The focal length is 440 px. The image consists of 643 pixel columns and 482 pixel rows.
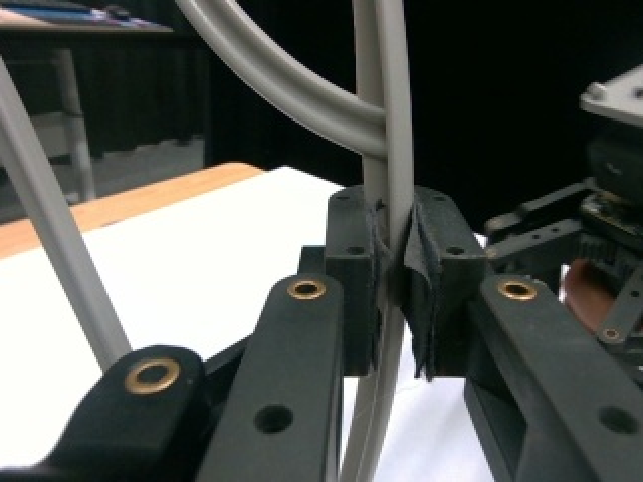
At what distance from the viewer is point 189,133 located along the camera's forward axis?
8.373 feet

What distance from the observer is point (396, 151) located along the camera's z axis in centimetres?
9.4

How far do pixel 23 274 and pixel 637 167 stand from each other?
41.9cm

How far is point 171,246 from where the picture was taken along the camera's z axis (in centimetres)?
42.2

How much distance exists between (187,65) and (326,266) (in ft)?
8.461

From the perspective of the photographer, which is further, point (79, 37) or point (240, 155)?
point (240, 155)

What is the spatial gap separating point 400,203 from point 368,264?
2.2cm

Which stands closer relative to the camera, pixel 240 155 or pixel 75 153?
pixel 240 155

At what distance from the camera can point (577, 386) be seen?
53mm

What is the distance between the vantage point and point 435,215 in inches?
3.76

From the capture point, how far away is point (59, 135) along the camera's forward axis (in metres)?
1.684

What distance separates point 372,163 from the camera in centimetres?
10.2

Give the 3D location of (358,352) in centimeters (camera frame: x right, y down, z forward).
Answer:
(0.7, 2.2, 8.6)

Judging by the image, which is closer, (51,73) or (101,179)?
(51,73)

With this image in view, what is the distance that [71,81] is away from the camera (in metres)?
1.605

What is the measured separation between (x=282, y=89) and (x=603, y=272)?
0.668ft

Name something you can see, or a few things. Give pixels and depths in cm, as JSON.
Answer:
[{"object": "grey bar", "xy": [388, 121], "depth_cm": 9.2}]

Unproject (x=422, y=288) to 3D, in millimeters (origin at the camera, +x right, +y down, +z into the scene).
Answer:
(20, 10, 86)
